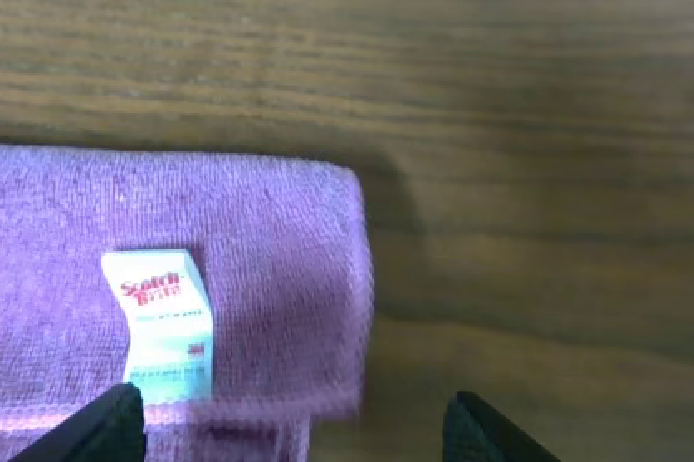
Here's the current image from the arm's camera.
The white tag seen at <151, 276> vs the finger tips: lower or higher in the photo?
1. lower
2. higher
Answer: 2
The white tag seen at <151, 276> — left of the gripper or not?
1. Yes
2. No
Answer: 1
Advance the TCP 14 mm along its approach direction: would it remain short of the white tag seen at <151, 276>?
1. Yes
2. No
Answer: 1
